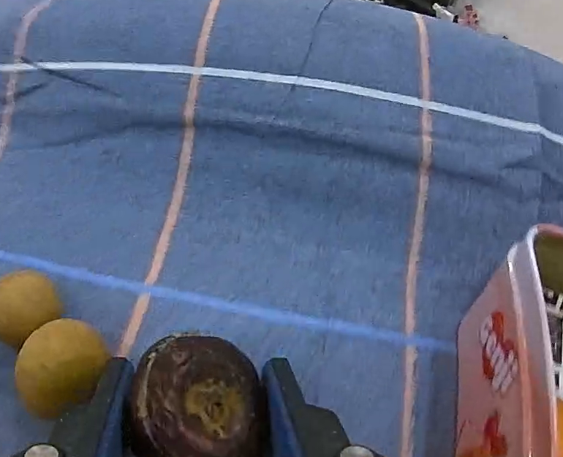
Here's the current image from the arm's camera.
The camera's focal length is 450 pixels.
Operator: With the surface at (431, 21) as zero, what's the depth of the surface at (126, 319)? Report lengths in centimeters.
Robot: -4.2 centimetres
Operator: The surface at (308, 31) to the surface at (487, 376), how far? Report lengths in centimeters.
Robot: 14.2 centimetres
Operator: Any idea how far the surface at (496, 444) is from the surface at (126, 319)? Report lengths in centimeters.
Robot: 11.7 centimetres
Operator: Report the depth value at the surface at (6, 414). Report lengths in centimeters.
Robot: 10.6 centimetres
